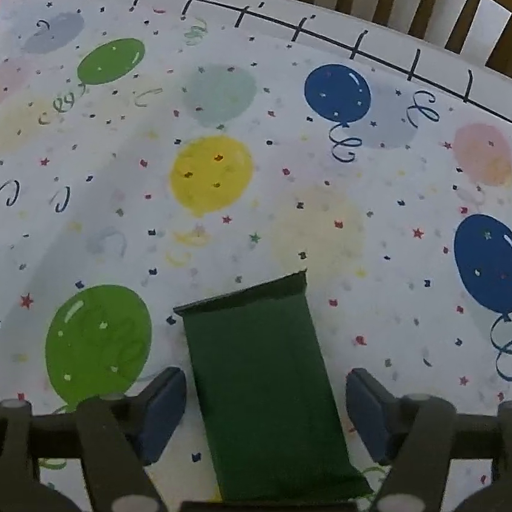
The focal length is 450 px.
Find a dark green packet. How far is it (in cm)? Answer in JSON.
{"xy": [264, 393], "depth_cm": 15.8}
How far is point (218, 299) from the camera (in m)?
0.17
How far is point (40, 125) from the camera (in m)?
0.22
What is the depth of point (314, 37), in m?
0.26
